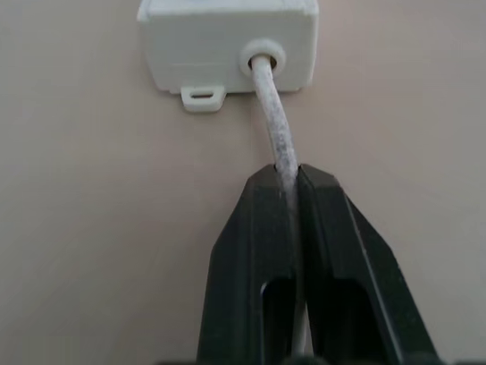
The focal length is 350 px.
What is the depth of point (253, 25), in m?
0.113
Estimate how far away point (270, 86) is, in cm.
10.5
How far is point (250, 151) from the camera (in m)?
0.119
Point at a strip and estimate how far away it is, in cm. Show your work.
Pixel: (229, 15)
Edges: (139, 22), (317, 22)
Apparent span = 317 − 139 = 178 px
Physical span ≈ 5.8 cm
Distance = focal length × physical span ÷ apparent span = 350 × 5.8 ÷ 178 = 11.4 cm
